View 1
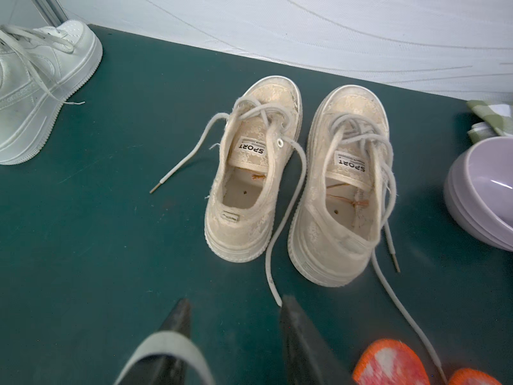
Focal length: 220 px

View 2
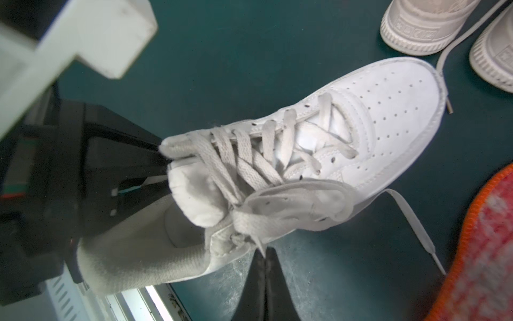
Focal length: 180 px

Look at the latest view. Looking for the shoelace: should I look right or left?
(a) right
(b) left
a
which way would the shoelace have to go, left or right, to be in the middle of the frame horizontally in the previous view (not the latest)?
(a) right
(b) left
a
